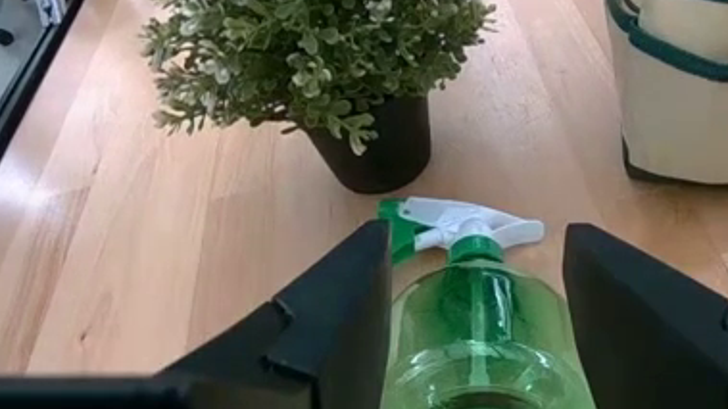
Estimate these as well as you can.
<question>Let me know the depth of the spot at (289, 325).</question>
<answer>2.8 in.</answer>
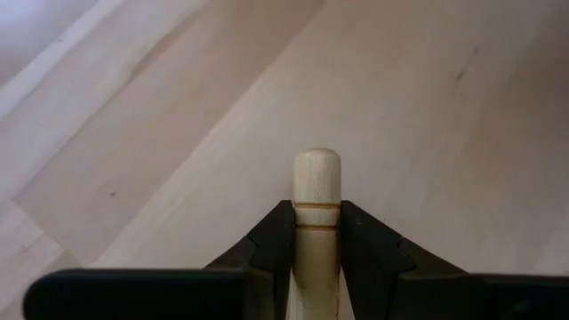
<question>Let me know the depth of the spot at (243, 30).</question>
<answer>5.7 in.</answer>
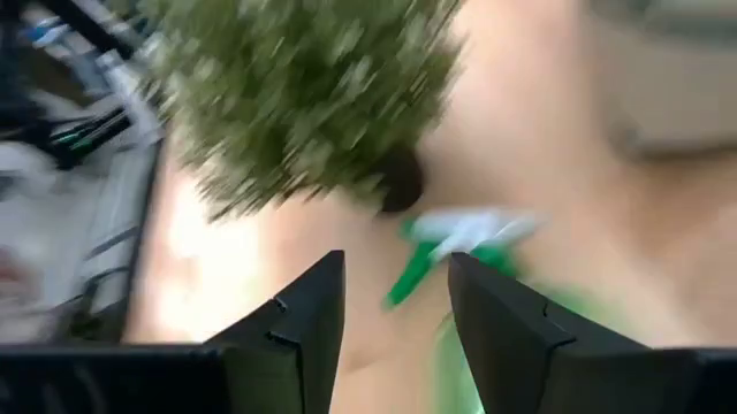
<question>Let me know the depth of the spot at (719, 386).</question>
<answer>1.4 in.</answer>
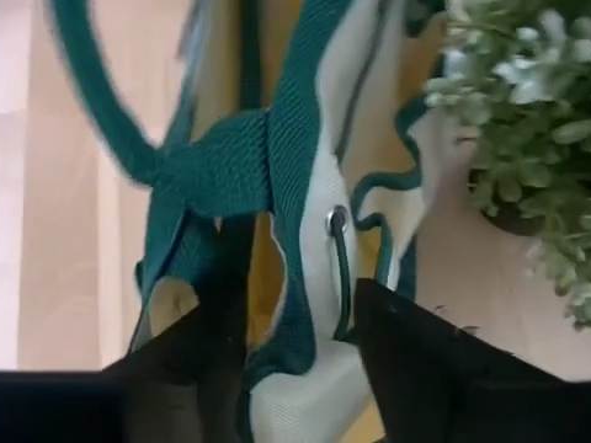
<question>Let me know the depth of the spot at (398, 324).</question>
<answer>3.1 in.</answer>
